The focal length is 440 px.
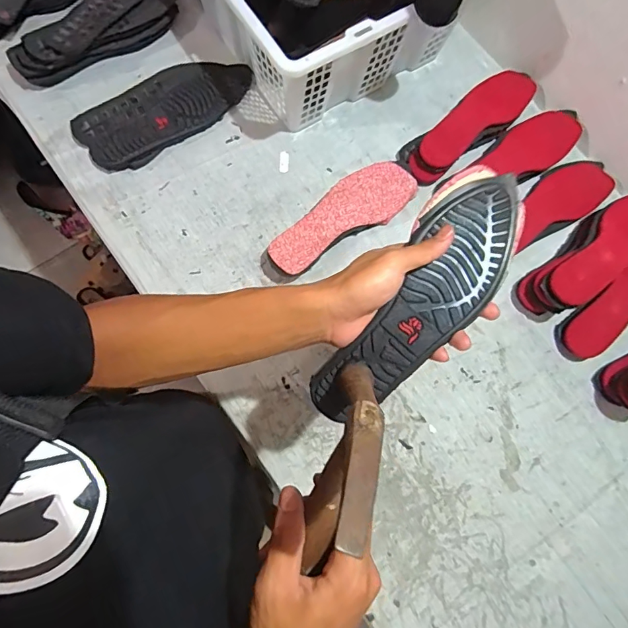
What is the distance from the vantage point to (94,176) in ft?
2.100

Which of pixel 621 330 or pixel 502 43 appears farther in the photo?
pixel 502 43

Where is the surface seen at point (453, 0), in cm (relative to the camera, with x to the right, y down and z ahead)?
(16.3, -36.5, 51.6)

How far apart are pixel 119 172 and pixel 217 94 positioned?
191 millimetres

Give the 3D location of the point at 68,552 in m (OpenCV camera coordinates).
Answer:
(-0.109, 0.106, 0.197)

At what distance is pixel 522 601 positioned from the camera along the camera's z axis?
540mm

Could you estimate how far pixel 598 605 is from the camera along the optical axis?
0.546m

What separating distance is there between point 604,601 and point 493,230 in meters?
0.509

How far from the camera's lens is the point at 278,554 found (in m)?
0.273

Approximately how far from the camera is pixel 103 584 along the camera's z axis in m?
0.204

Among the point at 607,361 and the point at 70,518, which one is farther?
the point at 607,361

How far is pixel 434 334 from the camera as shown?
360 mm

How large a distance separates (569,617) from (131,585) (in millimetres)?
569

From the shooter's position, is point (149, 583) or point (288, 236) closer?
point (149, 583)

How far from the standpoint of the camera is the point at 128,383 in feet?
1.194

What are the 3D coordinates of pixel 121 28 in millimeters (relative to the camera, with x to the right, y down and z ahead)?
(-292, -434, 672)

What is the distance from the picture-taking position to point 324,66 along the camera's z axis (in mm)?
560

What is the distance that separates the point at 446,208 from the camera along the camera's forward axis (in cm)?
36.5

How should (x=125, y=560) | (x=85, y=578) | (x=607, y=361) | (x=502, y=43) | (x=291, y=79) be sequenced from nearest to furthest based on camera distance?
(x=85, y=578) < (x=125, y=560) < (x=291, y=79) < (x=607, y=361) < (x=502, y=43)

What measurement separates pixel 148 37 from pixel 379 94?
373 millimetres

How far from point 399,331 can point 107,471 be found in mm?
229

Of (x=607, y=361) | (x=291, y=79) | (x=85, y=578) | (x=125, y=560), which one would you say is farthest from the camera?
(x=607, y=361)

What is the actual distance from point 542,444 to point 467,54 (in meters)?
0.612
